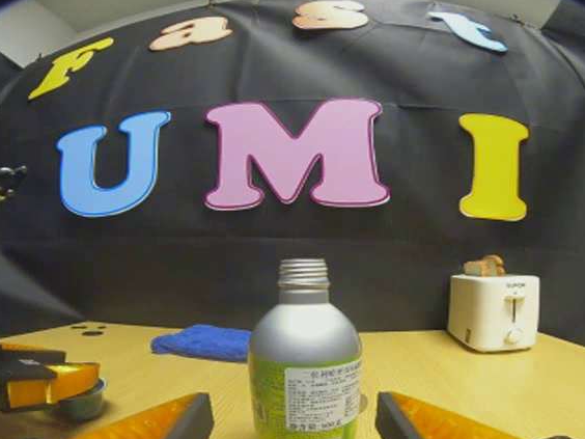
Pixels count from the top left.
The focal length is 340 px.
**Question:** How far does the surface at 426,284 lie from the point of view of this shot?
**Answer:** 64.2 cm

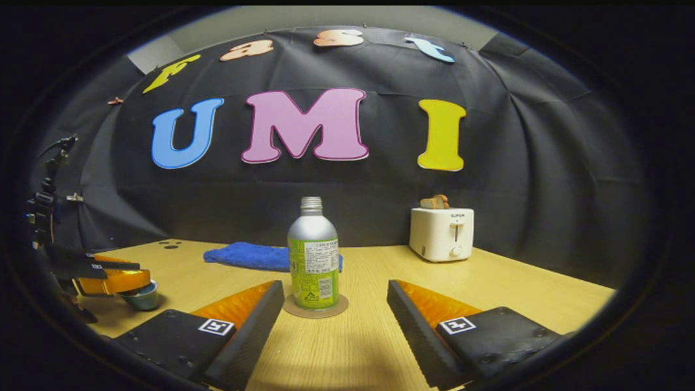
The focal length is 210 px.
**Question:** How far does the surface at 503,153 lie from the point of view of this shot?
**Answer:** 60.6 cm

